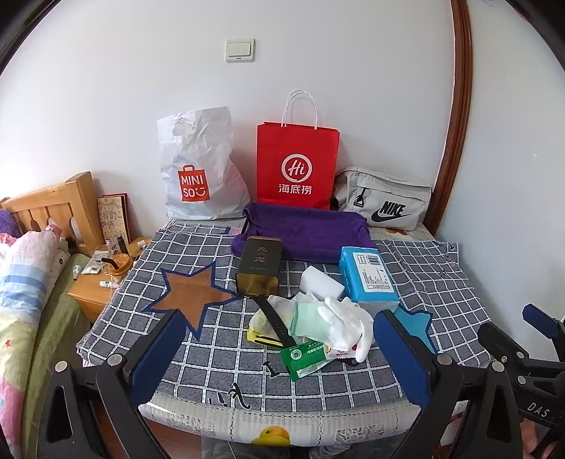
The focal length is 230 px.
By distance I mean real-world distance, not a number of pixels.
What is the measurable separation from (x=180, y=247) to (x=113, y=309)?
9.43 inches

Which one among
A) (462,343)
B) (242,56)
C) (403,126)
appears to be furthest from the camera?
(403,126)

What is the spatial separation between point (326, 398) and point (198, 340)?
0.224 metres

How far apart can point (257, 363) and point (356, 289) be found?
216 mm

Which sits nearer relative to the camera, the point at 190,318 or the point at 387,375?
the point at 387,375

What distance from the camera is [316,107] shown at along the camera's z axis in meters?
0.642

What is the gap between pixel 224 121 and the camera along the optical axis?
494mm

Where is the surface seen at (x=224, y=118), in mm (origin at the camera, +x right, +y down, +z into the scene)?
(-140, -274, 490)

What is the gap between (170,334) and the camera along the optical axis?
0.276 ft

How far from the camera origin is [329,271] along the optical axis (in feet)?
1.636

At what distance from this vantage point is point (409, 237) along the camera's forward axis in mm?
668

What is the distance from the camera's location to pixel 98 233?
0.740 m

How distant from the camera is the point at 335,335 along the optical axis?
29.2 cm

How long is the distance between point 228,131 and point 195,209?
0.236 metres

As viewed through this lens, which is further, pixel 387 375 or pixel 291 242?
pixel 291 242

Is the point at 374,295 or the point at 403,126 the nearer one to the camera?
the point at 374,295

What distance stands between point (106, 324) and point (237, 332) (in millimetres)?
258

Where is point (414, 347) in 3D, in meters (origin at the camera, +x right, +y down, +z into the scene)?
(0.053, 0.045, 0.069)

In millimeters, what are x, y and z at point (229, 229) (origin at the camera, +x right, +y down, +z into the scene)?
(-147, -1, 611)

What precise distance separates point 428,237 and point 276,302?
2.048 feet

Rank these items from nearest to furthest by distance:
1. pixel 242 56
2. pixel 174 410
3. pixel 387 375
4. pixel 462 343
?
pixel 174 410, pixel 387 375, pixel 462 343, pixel 242 56

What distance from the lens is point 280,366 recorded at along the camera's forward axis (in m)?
0.299

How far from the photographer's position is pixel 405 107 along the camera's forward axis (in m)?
0.627
